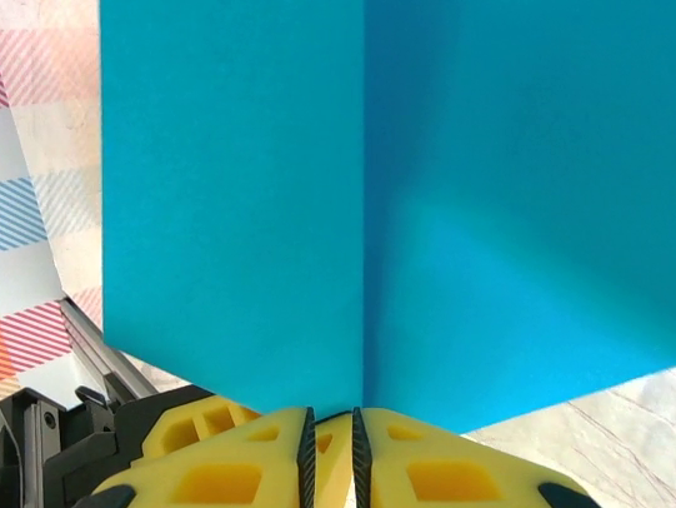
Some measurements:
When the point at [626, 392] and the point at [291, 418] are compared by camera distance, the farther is the point at [626, 392].
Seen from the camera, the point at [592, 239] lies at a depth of 0.102 m.
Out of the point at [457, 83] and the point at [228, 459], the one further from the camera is the point at [457, 83].
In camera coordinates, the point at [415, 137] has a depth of 0.107 m.
